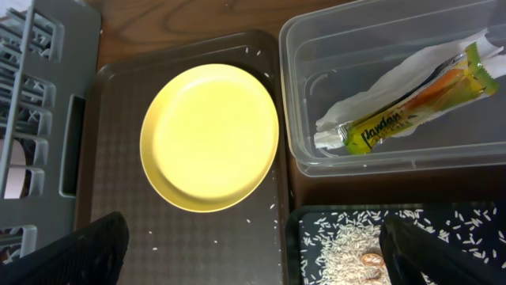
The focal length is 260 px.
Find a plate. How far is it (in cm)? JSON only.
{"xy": [209, 133], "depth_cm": 33.3}
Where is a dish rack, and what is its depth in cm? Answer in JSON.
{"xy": [50, 34], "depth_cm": 36.4}
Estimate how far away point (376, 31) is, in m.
0.25
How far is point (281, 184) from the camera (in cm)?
29.5
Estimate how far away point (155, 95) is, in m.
0.37
